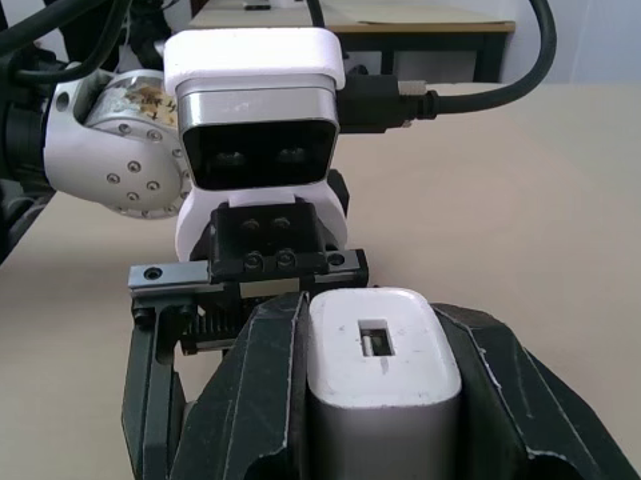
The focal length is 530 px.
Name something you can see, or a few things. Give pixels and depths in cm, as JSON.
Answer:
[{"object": "white charger", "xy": [382, 394], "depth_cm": 7.0}]

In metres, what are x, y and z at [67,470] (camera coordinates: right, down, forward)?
(-0.083, 0.076, 0.169)

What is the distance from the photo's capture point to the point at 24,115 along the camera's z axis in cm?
21.7

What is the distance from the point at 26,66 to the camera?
21.4 centimetres

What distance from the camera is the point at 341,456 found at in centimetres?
7.1

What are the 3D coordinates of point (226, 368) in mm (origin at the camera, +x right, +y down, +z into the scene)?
(-13, 17, 70)

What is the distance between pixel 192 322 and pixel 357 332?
0.092 m

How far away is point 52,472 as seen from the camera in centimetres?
16.9

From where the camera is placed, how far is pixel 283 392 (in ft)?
0.211

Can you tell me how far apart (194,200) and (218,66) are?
2.46 inches

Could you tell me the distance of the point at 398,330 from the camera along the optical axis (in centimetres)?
8.3

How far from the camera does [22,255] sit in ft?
0.990

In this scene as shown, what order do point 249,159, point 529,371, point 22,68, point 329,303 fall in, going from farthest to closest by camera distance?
point 22,68 → point 249,159 → point 329,303 → point 529,371

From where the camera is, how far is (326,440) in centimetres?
7.1

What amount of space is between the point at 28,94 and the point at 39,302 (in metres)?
0.103

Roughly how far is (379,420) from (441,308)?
0.095 ft

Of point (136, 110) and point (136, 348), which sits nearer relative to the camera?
point (136, 348)

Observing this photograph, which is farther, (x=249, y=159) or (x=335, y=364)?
(x=249, y=159)
